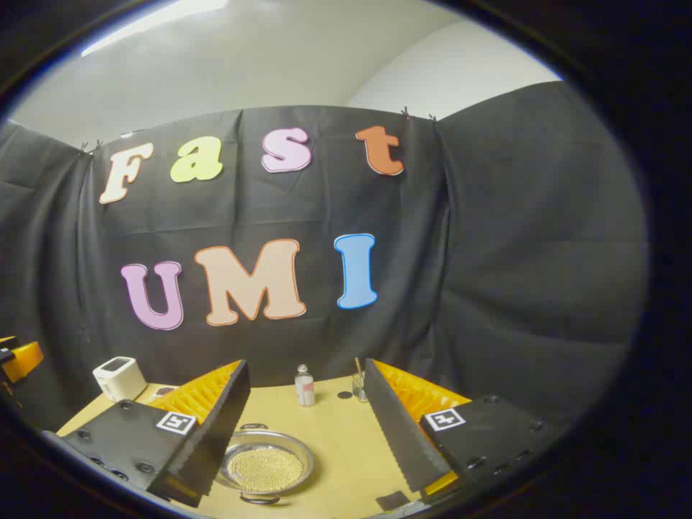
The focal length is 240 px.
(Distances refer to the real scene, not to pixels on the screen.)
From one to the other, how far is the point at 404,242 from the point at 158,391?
4.143 ft

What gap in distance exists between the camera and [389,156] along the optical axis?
0.944 meters

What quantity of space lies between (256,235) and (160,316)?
53.2cm

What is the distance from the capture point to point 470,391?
70.8 centimetres

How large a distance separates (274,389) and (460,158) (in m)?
1.379

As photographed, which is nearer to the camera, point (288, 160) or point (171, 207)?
point (171, 207)

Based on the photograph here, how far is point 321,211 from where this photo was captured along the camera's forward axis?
2.846 ft

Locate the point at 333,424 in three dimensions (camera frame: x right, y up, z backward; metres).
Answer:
(-0.008, -0.572, -0.534)

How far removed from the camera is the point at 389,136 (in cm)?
94.7

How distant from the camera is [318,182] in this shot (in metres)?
0.859

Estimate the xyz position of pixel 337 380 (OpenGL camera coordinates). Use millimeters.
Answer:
(-13, -560, -823)

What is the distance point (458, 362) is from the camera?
0.818 metres

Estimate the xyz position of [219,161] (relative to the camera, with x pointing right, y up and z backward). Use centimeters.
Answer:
(-47.7, 45.1, -73.0)

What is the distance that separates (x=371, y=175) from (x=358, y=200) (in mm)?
152

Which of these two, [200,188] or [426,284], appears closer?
[200,188]

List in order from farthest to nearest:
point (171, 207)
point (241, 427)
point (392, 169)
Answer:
1. point (392, 169)
2. point (171, 207)
3. point (241, 427)

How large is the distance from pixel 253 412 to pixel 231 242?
70.0cm

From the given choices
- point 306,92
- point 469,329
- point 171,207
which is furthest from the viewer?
point 306,92

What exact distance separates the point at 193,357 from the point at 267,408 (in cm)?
37.2

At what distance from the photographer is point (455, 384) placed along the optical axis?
79.5cm

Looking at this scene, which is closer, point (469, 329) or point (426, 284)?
point (469, 329)

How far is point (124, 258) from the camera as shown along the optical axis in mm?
597

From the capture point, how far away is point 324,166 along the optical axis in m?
0.860
